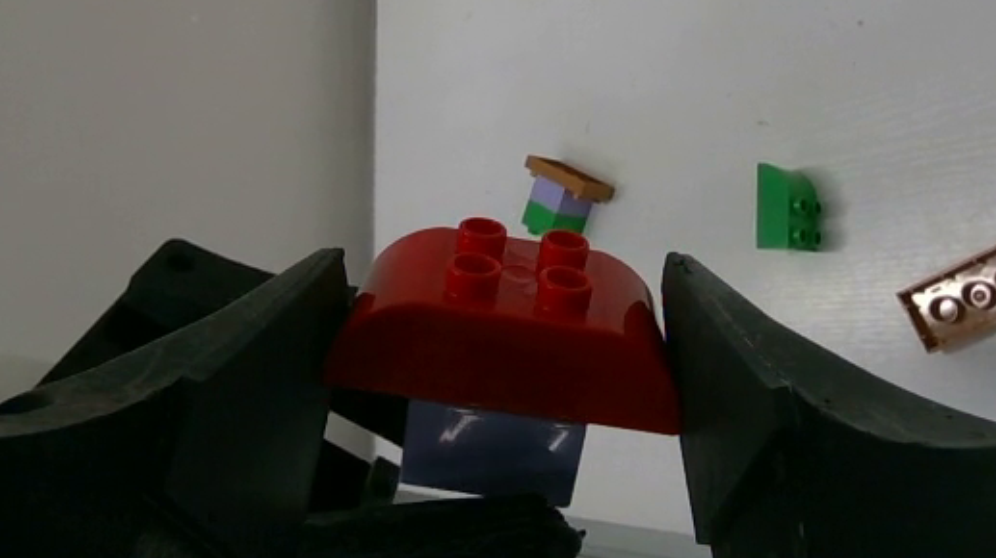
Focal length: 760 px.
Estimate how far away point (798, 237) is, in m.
0.395
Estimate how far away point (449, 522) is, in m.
0.129
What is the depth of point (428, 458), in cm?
13.5
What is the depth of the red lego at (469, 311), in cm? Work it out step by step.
Real size ≈ 5.2 cm
Endpoints: (358, 294), (663, 341)
Size in pixels = √((663 − 358)² + (341 − 294)²) = 309 px
Distance from the camera = focal length × real size / size in pixels = 760 × 5.2 / 309 = 12.8 cm
